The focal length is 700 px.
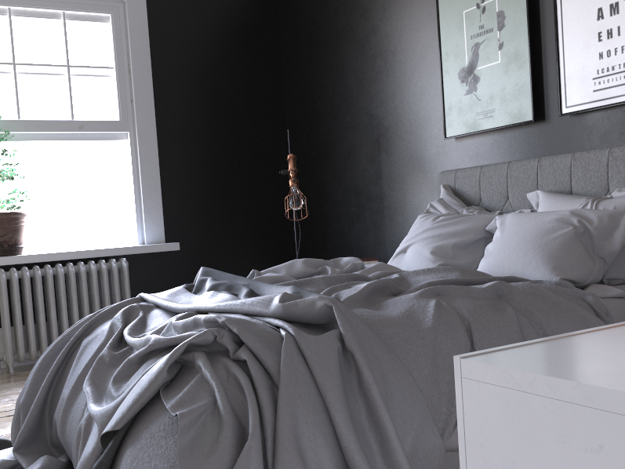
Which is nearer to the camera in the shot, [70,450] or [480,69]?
[70,450]

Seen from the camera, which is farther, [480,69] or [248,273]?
[248,273]

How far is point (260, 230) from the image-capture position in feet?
22.2

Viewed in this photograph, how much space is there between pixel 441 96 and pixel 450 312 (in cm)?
266

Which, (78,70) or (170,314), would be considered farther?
(78,70)

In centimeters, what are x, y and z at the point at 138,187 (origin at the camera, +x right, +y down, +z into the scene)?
(-153, -41, 606)

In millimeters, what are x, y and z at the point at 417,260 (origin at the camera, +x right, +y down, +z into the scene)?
(611, 154, 4089)

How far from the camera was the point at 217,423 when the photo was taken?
1999mm

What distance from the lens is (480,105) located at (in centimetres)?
462

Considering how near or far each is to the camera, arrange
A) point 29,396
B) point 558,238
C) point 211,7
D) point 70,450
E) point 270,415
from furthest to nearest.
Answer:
point 211,7, point 558,238, point 29,396, point 70,450, point 270,415

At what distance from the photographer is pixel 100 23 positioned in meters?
5.93

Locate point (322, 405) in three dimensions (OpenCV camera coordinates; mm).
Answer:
(31, 515, 2089)

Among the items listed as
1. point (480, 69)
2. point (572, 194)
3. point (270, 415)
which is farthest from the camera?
point (480, 69)

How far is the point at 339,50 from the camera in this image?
6.06 metres

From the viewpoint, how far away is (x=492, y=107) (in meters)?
4.53

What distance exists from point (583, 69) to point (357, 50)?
228cm

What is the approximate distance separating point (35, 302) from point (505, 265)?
3790 mm

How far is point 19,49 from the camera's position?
220 inches

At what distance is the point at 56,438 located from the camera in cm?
303

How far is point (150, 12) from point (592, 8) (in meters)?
3.87

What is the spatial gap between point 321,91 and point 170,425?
4698 millimetres

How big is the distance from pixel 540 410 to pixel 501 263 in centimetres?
298

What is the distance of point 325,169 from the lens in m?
6.37
